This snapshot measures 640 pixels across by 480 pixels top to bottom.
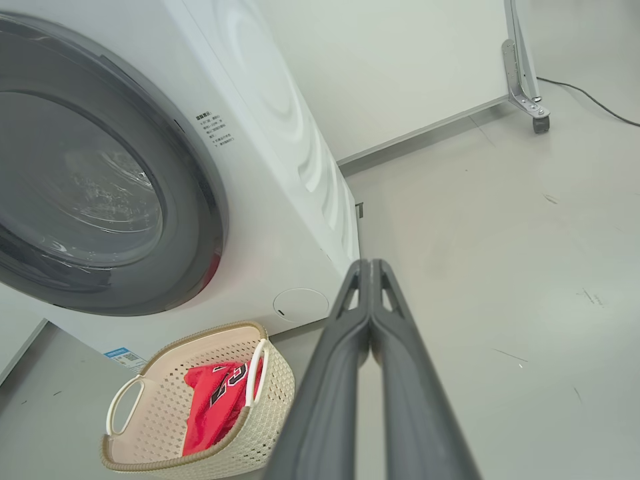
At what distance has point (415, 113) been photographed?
3.513ft

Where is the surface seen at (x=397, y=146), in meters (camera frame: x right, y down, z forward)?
(0.306, -0.370, 1.291)

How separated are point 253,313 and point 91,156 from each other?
381 mm

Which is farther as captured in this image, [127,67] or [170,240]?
[170,240]

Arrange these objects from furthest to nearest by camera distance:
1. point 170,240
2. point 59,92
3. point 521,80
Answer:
1. point 521,80
2. point 170,240
3. point 59,92

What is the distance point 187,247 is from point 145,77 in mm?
234

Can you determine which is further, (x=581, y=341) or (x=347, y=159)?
(x=347, y=159)

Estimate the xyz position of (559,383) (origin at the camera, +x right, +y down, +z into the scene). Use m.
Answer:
(0.351, 0.209, 0.424)

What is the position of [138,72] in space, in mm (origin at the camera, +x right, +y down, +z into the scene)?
(-222, -205, 436)

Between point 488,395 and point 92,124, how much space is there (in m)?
0.68

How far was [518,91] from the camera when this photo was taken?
38.91 inches

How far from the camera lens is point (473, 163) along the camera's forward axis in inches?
37.53

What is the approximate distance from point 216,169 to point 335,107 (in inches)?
27.44

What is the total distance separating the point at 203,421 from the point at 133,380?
0.557 feet

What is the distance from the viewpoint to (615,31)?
1161 mm

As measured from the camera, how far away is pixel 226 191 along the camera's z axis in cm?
52.7

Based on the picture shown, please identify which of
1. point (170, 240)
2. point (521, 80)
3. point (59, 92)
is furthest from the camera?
point (521, 80)

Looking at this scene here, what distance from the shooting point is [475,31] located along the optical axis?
91.5cm

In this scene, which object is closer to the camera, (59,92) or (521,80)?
(59,92)

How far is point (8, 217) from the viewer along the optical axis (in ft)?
1.77

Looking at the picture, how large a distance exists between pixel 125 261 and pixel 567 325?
0.75 metres

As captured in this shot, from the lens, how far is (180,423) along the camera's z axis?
2.186 feet

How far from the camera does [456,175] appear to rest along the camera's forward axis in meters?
0.95
